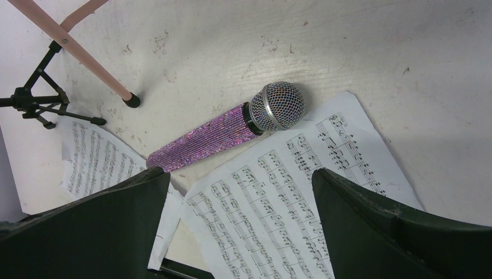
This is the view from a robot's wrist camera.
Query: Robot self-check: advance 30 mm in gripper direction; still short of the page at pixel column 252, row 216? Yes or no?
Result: yes
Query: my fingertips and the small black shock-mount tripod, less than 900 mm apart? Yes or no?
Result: yes
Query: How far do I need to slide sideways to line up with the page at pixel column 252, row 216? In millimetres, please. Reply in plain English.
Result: 14 mm right to line up with the page at pixel column 252, row 216.
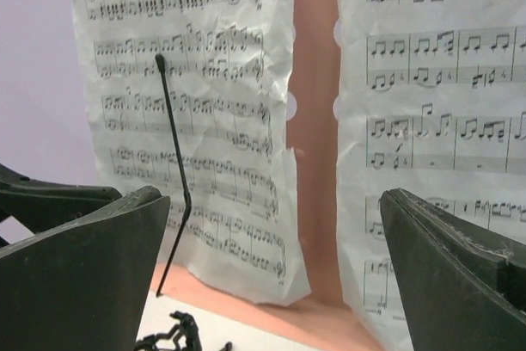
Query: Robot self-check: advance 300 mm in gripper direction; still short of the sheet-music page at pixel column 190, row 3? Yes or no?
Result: no
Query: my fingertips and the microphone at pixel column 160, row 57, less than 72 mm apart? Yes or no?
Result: no
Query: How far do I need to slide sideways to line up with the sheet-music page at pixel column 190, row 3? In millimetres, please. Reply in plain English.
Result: 54 mm left to line up with the sheet-music page at pixel column 190, row 3.
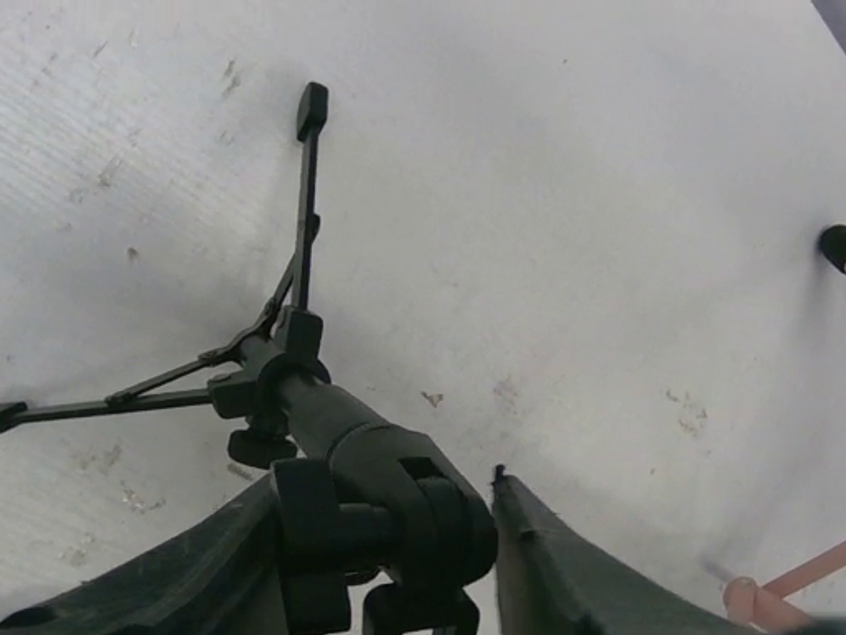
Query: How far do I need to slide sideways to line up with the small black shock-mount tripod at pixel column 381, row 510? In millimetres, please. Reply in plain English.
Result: 2 mm left to line up with the small black shock-mount tripod at pixel column 381, row 510.
